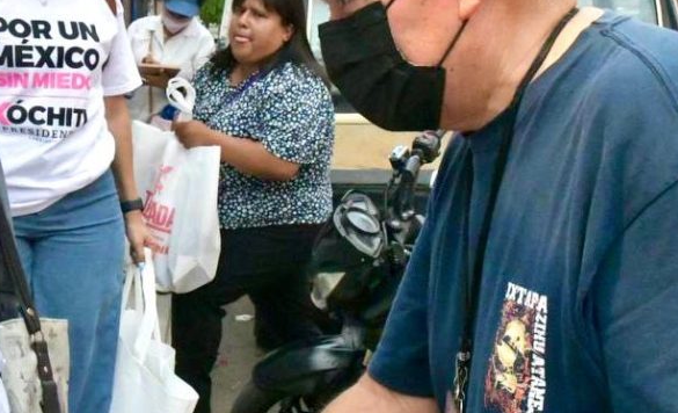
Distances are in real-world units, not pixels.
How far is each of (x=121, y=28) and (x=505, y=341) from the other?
2.37 metres

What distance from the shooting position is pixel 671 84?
135 cm

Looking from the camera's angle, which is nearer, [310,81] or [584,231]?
[584,231]

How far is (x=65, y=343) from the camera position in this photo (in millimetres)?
2475

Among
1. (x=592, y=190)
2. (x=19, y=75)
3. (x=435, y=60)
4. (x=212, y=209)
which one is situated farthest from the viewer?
(x=212, y=209)

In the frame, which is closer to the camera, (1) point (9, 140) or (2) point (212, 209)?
(1) point (9, 140)

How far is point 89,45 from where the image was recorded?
11.0 ft

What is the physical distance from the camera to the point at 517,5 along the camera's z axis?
1581 mm

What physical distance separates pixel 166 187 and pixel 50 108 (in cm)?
81

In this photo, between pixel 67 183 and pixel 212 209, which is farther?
pixel 212 209

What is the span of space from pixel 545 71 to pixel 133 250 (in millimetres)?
2450

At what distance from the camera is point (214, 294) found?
14.2ft

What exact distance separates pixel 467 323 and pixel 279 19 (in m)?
2.75

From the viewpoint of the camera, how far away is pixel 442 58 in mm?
1631

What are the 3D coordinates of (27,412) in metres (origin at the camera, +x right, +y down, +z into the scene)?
(-0.63, 0.42, 2.27)

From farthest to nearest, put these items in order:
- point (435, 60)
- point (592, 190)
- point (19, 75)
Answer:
1. point (19, 75)
2. point (435, 60)
3. point (592, 190)

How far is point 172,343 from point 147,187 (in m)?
0.73

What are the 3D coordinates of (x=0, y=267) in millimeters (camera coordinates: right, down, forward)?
(-738, 134, 2442)

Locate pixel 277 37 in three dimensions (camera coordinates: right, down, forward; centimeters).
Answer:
(-23, -63, 423)

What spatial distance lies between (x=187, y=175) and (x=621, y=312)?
9.21ft

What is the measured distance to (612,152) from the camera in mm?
1347

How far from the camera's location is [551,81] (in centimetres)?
151

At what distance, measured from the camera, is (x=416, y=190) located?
506 cm
